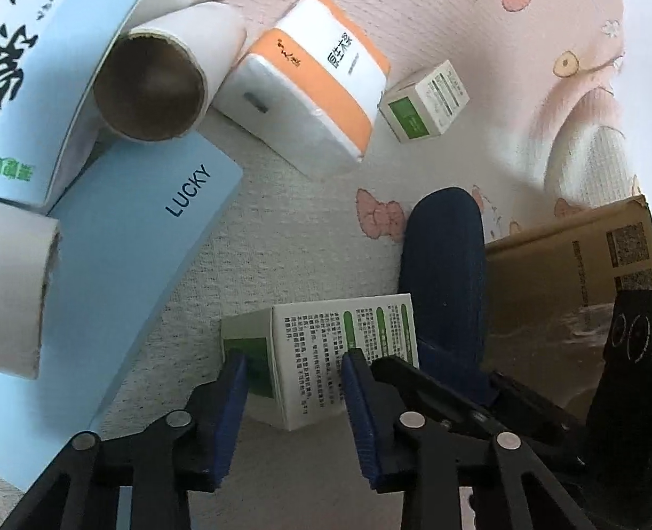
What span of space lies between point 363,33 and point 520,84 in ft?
1.081

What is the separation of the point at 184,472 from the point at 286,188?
0.503 feet

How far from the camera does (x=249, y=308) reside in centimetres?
15.6

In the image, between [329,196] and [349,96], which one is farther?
[329,196]

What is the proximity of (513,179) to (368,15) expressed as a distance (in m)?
0.359

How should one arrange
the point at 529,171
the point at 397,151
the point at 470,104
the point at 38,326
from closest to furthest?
the point at 38,326 < the point at 397,151 < the point at 470,104 < the point at 529,171

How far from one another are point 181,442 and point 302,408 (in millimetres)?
56

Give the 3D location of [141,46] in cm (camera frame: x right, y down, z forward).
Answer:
(-6.3, -7.8, 8.3)

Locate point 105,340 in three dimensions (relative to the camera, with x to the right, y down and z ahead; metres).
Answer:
(-0.069, 0.024, 0.085)

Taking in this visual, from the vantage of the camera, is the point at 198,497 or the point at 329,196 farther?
the point at 329,196

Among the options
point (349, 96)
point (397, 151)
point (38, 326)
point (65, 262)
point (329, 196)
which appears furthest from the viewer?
point (397, 151)

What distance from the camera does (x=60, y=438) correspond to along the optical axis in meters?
0.067

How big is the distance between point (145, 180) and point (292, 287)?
0.317 feet

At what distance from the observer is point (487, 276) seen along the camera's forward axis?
266mm

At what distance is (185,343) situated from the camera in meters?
0.131

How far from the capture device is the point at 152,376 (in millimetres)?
118

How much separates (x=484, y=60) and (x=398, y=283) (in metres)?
0.305

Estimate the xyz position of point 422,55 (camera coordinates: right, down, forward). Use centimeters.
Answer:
(10.1, -21.0, 27.1)

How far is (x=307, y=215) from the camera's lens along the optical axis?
7.50 inches

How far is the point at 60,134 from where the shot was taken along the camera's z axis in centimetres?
5.7

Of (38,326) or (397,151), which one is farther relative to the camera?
(397,151)

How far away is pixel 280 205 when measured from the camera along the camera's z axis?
0.584 ft

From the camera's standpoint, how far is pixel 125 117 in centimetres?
9.1
